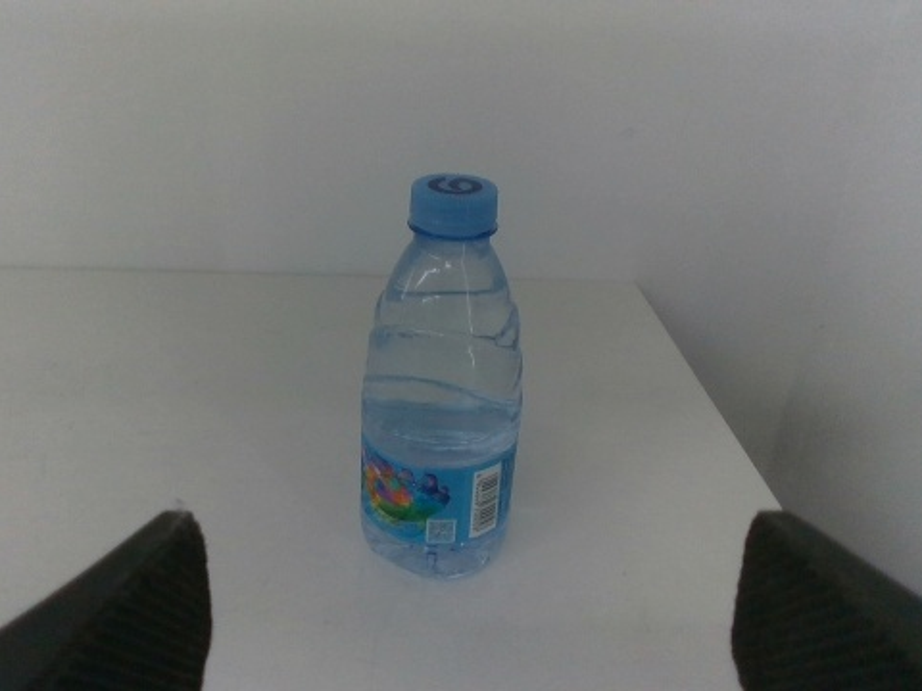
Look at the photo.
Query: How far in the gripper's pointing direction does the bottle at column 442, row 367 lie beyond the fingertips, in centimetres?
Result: 20.3 cm
